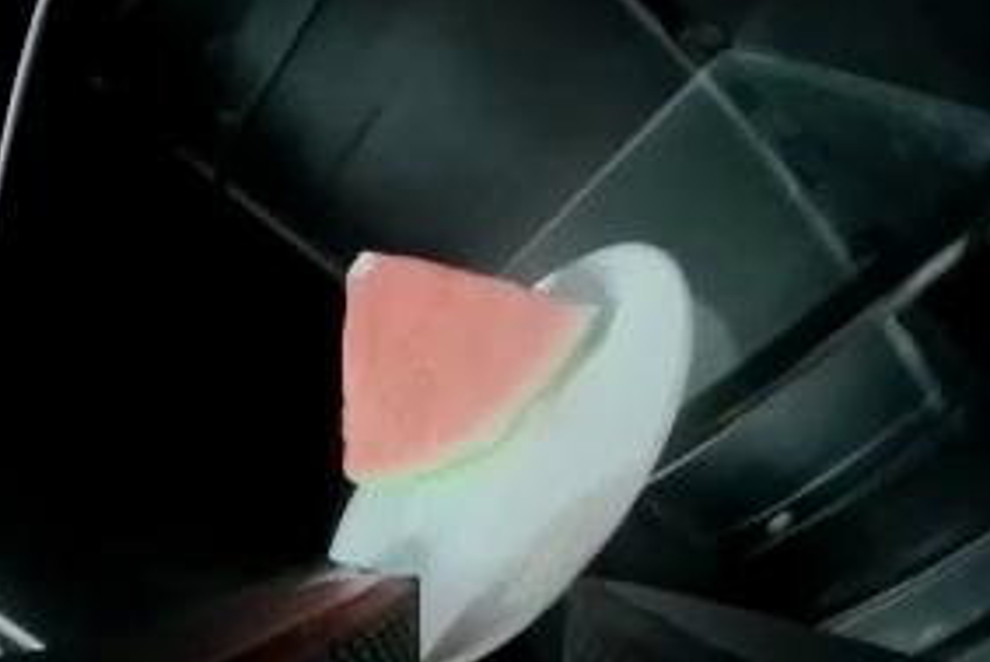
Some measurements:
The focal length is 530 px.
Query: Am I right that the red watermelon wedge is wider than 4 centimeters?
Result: Yes.
